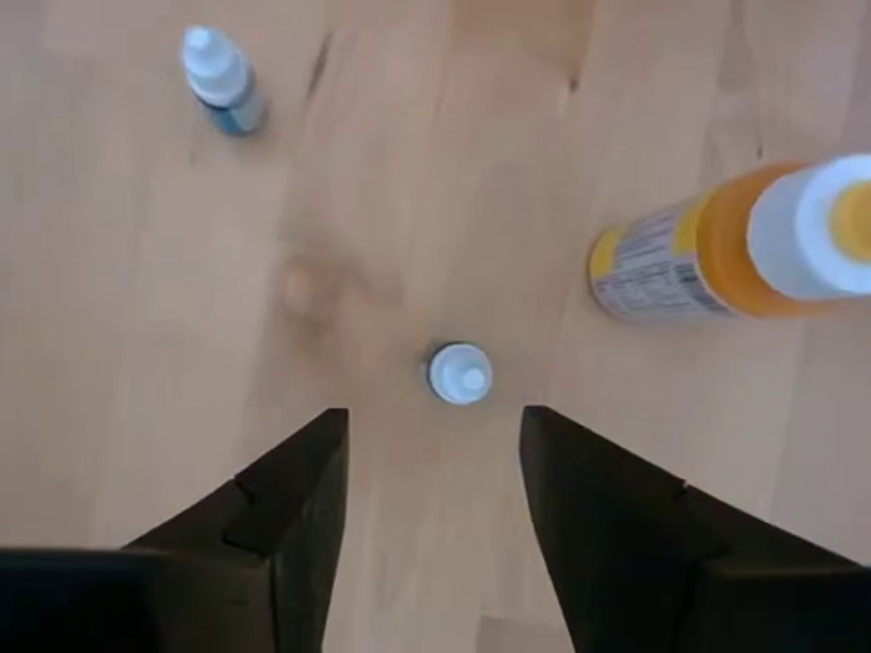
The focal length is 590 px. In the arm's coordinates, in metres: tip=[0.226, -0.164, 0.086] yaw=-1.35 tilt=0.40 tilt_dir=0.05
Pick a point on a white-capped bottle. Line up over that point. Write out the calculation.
White-capped bottle: at (459, 374)
Going straight down, the gripper lands at: (376, 400)
Offset right in the picture ≈ 0.022 m
Offset up in the picture ≈ 0.009 m
Picture right, in the arm's axes = (cos(yaw), sin(yaw)) = (cos(-1.35), sin(-1.35)) = (0.219, -0.976)
Picture up, in the arm's axes = (-sin(yaw), cos(yaw)) = (0.976, 0.219)
Move = offset right × picture right + offset up × picture up = 0.022 × (0.219, -0.976) + 0.009 × (0.976, 0.219) = (0.014, -0.020) m
Goal = tip + move = (0.226, -0.164) + (0.014, -0.020) = (0.240, -0.184) m
Length of the move = √(0.014² + (-0.020)²) = 0.024 m
Already lined up (within 0.02 m)? 0.024 ≥ 0.02, so no
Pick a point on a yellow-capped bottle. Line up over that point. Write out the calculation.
Yellow-capped bottle: at (750, 240)
Going straight down, the gripper lands at: (376, 400)
Offset right in the picture ≈ 0.074 m
Offset up in the picture ≈ 0.039 m
Picture right, in the arm's axes = (cos(yaw), sin(yaw)) = (cos(-1.35), sin(-1.35)) = (0.219, -0.976)
Picture up, in the arm's axes = (-sin(yaw), cos(yaw)) = (0.976, 0.219)
Move = offset right × picture right + offset up × picture up = 0.074 × (0.219, -0.976) + 0.039 × (0.976, 0.219) = (0.054, -0.064) m
Goal = tip + move = (0.226, -0.164) + (0.054, -0.064) = (0.280, -0.228) m
Length of the move = √(0.054² + (-0.064)²) = 0.084 m
Already lined up (within 0.02 m)? 0.084 ≥ 0.02, so no
